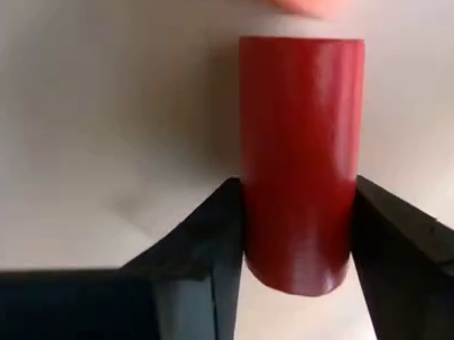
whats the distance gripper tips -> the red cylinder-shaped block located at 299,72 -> Close to 45 mm.
